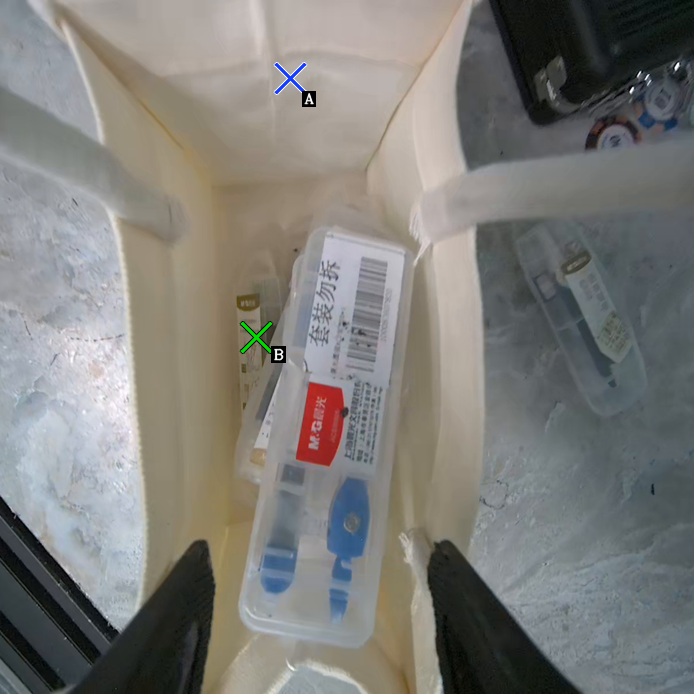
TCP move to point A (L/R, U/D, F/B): left 0.8 centimeters / up 10.4 centimeters / forward 9.5 centimeters
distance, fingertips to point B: 14.7 centimeters
